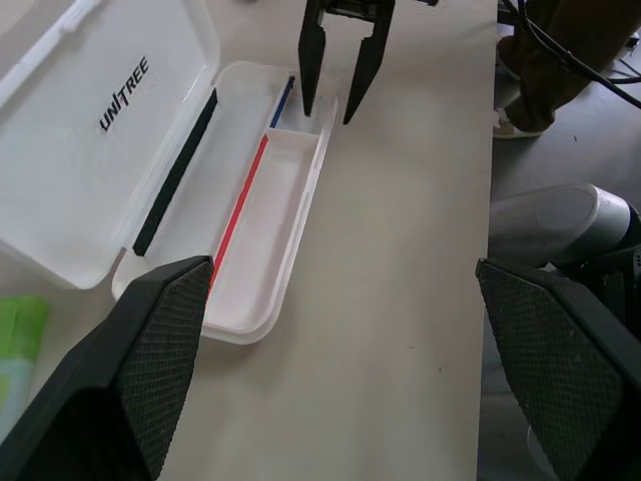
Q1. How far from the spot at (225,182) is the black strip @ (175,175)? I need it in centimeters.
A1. roughly 3.2 centimeters

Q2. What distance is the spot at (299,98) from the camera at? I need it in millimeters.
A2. Looks like 288 millimeters.

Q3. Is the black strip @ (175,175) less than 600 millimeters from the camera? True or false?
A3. true

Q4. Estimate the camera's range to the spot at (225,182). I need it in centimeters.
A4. 24.6 centimeters.

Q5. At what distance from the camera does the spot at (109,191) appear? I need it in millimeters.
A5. I'd say 207 millimeters.

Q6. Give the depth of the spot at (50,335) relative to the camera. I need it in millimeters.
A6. Its depth is about 212 millimeters.

